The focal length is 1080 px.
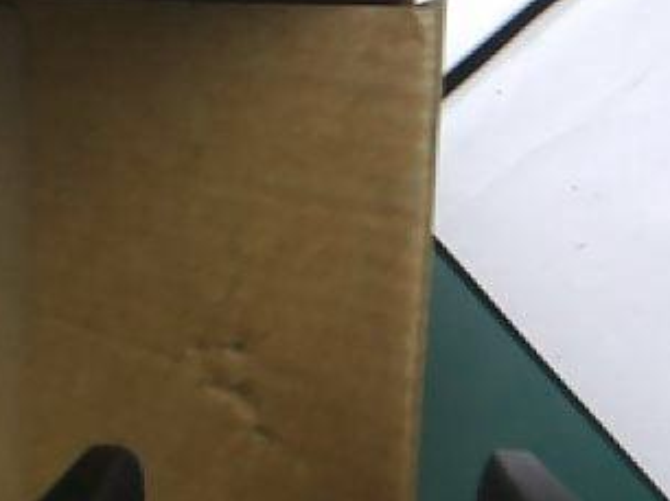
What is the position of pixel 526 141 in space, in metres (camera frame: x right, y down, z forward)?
(0.053, -0.031, 0.304)

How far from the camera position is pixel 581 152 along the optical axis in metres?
0.305

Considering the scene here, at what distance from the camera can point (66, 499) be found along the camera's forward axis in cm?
10.2

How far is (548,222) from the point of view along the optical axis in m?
0.304

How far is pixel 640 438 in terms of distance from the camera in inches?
11.94

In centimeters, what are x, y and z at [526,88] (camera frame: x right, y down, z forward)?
(5.3, -4.5, 30.4)

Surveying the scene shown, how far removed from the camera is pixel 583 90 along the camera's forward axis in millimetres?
305

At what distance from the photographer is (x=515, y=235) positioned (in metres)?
0.303

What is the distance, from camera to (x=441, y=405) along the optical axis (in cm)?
29.6

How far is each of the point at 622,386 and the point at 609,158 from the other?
0.063 metres

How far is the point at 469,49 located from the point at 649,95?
5.2cm

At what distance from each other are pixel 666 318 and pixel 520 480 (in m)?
0.208

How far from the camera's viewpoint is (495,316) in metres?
0.299

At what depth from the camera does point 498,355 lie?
0.974 ft

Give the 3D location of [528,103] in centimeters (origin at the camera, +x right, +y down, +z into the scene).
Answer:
(5.4, -4.1, 30.4)
